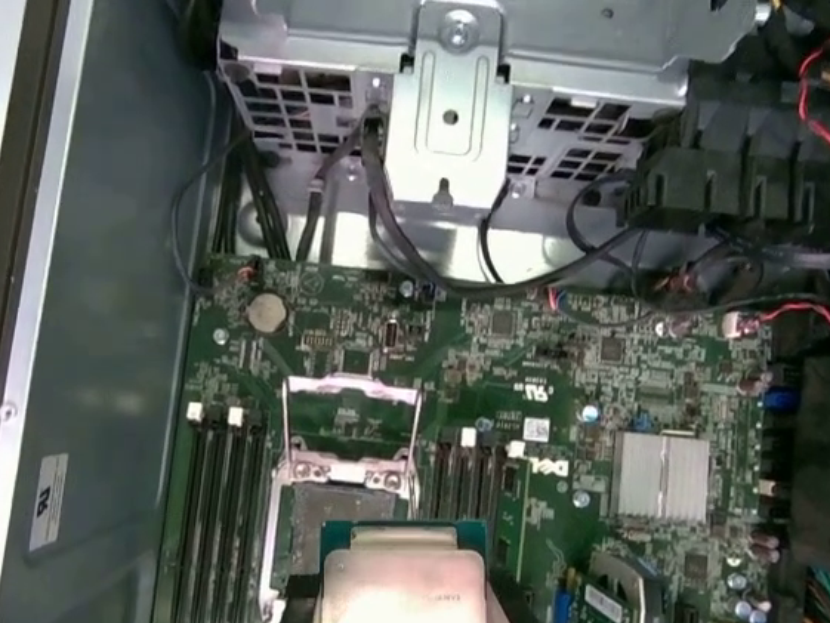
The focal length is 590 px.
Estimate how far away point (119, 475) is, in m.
0.24
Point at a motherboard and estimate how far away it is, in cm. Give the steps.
Pixel: (351, 392)
Opposite edges: (173, 455), (758, 485)
Span in the image = sqrt((758 - 173)^2 + (485 - 455)^2) = 586 px
Actual span ≈ 30.2 cm
Depth = focal length * actual span / span in the image = 590 * 30.2 / 586 = 30.4 cm
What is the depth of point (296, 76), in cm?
24.8
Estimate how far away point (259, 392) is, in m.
0.31
